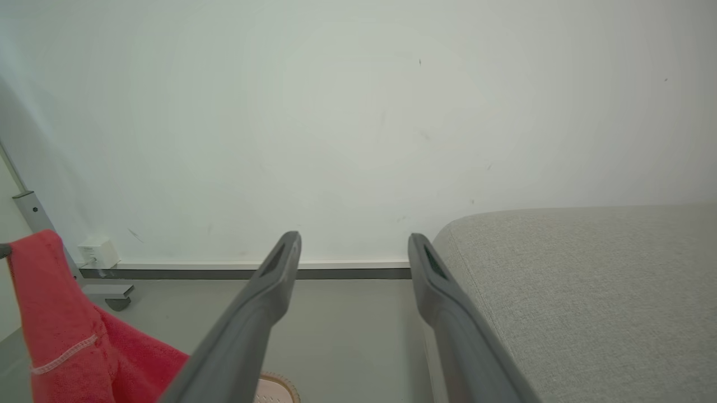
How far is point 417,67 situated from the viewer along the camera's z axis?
1.957ft

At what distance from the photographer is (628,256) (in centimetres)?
31.2

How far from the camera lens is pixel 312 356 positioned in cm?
64.1

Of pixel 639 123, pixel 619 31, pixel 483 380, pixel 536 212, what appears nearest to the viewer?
pixel 483 380

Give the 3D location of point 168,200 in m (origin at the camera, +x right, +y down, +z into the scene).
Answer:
(-0.559, -0.064, 0.797)

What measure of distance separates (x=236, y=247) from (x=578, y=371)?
85.6 centimetres

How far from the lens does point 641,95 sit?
1.899 ft

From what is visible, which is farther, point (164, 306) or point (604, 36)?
point (164, 306)

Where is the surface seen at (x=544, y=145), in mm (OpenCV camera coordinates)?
(454, -186, 650)

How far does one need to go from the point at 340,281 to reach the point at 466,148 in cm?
53.5

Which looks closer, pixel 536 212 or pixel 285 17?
pixel 536 212

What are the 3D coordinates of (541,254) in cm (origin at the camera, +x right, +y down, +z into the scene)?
(23.6, 4.2, 34.5)

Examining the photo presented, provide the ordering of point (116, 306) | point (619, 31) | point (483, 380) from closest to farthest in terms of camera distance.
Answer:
point (483, 380) < point (619, 31) < point (116, 306)

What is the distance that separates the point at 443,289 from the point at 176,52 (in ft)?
2.659

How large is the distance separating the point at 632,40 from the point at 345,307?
36.08 inches

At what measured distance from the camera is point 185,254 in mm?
887

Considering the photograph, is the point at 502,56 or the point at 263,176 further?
the point at 263,176

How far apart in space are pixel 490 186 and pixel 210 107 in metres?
0.736

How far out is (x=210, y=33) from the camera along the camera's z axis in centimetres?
59.2

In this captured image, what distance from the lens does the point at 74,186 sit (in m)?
0.796

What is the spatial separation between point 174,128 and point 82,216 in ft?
1.645

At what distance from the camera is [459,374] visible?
0.202ft

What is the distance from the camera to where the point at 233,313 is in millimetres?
73
